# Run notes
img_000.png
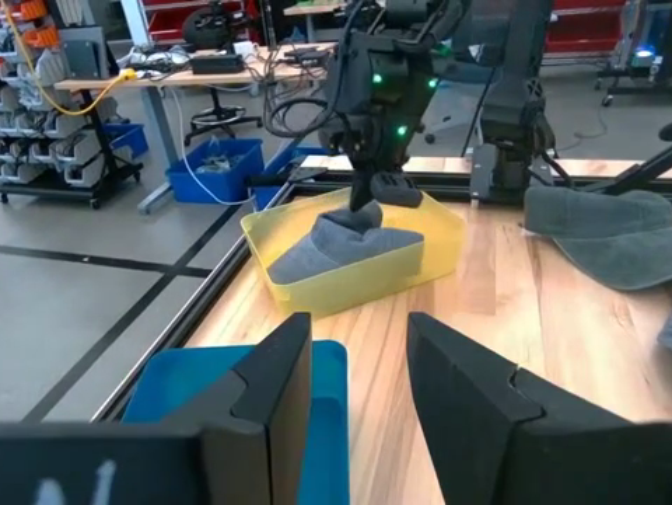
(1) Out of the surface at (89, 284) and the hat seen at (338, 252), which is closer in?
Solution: The hat seen at (338, 252), it seems.
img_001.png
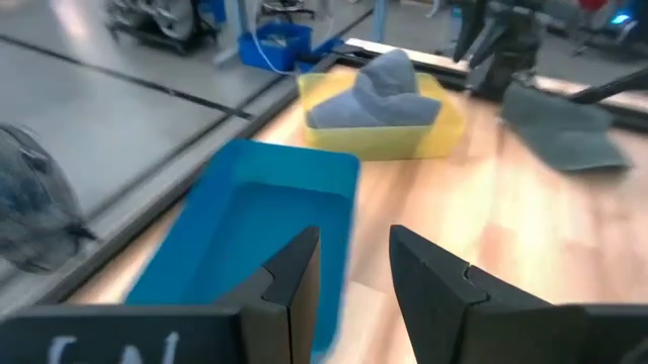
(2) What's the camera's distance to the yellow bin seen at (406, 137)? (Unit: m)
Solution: Around 0.50 m.
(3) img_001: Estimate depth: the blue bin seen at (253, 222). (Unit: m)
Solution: It's roughly 0.43 m from the lens.
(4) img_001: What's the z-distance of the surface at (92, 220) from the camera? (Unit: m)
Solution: I'd say 1.51 m.
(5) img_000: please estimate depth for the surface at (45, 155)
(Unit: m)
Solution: Close to 2.82 m.
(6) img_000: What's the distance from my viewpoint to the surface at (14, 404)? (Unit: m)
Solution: It's about 1.59 m away.
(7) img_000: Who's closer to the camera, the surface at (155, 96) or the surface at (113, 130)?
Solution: The surface at (155, 96), I think.
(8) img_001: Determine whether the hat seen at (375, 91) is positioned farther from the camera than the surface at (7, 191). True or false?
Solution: false
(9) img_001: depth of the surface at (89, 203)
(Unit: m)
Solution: 1.59 m from the camera.
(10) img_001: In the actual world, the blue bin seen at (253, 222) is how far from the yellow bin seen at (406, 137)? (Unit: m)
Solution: 0.26 m
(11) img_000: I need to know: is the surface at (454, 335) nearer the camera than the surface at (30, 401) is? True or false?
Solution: true
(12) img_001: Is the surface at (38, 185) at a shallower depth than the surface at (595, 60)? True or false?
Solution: true
